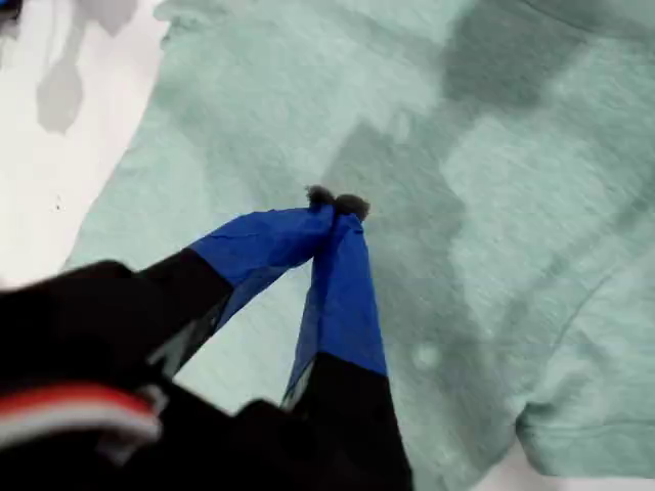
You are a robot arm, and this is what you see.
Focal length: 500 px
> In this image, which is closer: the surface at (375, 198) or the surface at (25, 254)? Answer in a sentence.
Depth-wise, of the surface at (375, 198) and the surface at (25, 254), the nearer is the surface at (375, 198).
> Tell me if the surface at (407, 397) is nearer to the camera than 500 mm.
yes
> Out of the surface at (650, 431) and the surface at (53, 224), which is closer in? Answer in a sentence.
Depth-wise, of the surface at (650, 431) and the surface at (53, 224), the nearer is the surface at (650, 431).
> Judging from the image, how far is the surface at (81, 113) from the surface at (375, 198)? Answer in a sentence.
From the surface at (81, 113) to the surface at (375, 198) it is 262 mm.
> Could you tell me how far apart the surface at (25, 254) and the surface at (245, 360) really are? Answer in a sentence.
As the crow flies, the surface at (25, 254) to the surface at (245, 360) is 272 mm.
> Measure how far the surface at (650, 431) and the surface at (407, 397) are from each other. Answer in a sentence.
The distance separating the surface at (650, 431) and the surface at (407, 397) is roughly 106 mm.
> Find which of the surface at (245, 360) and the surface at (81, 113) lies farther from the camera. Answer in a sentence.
Comparing the surface at (81, 113) and the surface at (245, 360), the more distant object is the surface at (81, 113).
